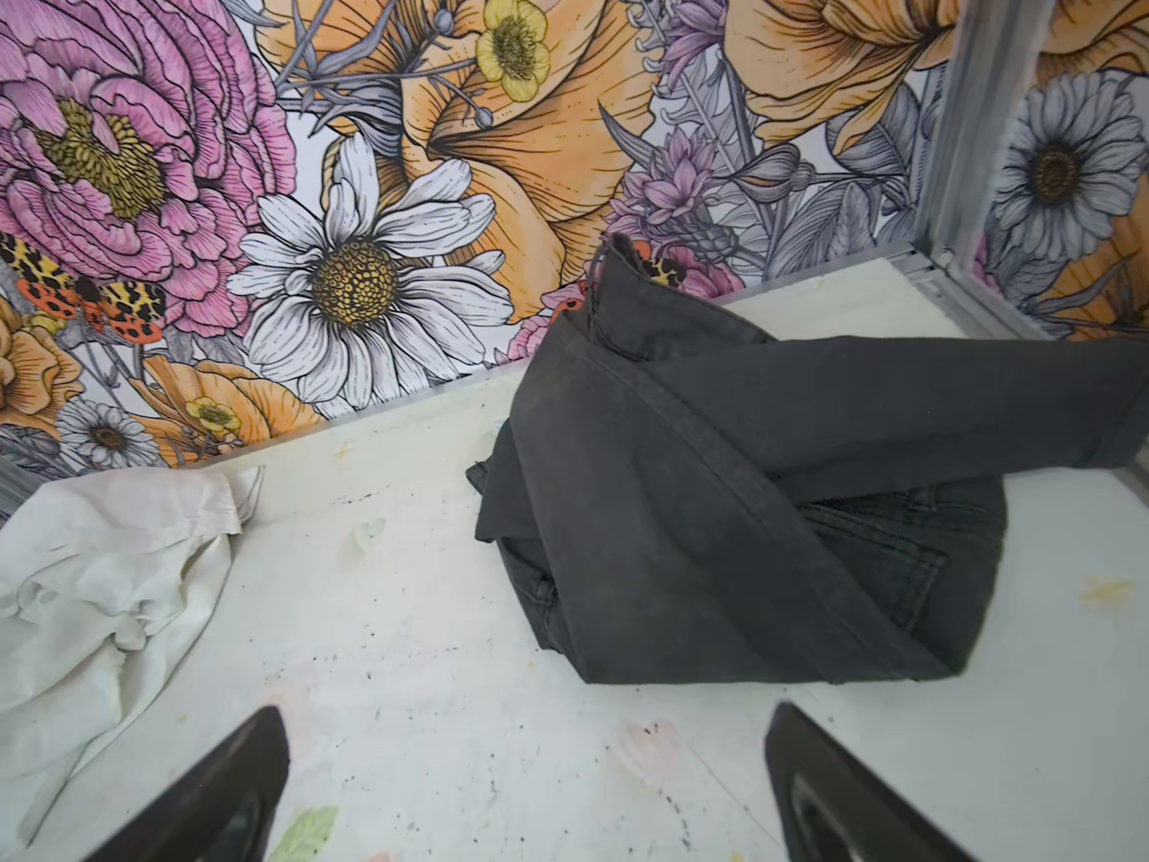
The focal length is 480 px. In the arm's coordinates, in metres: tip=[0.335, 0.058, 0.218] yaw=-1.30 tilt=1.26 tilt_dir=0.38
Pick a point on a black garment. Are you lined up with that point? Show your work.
Black garment: at (744, 523)
Where the gripper would land if it went straight down: below the image
Gap right in the image ≈ 0.076 m
Gap up in the image ≈ 0.120 m
Image right, in the arm's axes = (cos(yaw), sin(yaw)) = (cos(-1.30), sin(-1.30)) = (0.267, -0.964)
Image up, in the arm's axes = (-sin(yaw), cos(yaw)) = (0.964, 0.267)
Move = gap right * image right + gap up * image up = 0.076 * (0.267, -0.964) + 0.120 * (0.964, 0.267) = (0.136, -0.041) m
New position = tip + move = (0.335, 0.058) + (0.136, -0.041) = (0.471, 0.017) m
Distance to move = sqrt(0.136^2 + (-0.041)^2) = 0.142 m
Lined up (within 0.02 m)? 0.142 >= 0.02, so no
